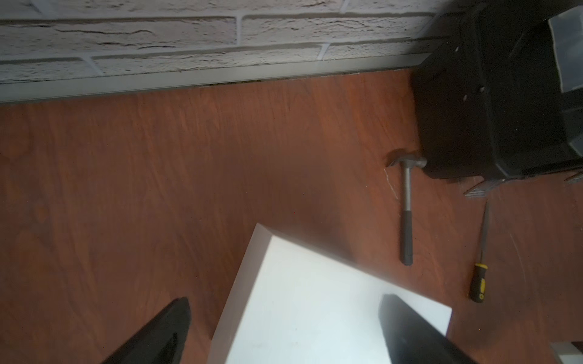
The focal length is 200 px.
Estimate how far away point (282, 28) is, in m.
0.285
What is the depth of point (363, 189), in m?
0.334
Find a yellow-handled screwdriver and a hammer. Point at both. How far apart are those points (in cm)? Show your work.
Yellow-handled screwdriver: at (478, 278), depth: about 35.2 cm
Hammer: at (410, 161), depth: about 33.8 cm
Gap across the image: about 22.8 cm
Depth gap = 35.2 - 33.8 = 1.4 cm
Total distance = sqrt(gap across the image^2 + depth gap^2) = sqrt(22.8^2 + 1.4^2) = 22.8 cm
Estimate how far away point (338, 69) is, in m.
0.353
